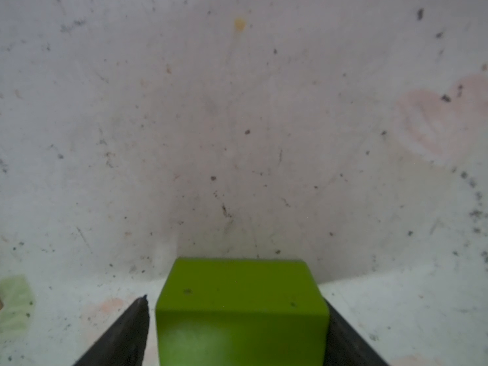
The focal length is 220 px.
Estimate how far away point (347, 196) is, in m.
0.10
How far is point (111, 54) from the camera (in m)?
0.09
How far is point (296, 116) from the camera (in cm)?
8.8
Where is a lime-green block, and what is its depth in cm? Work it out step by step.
Pixel: (241, 313)
Edge pixels: (156, 313), (328, 313)
Apparent span = 328 - 156 = 172 px
True span: about 6.0 cm
Distance from the camera = focal length * true span / apparent span = 220 * 6.0 / 172 = 7.7 cm
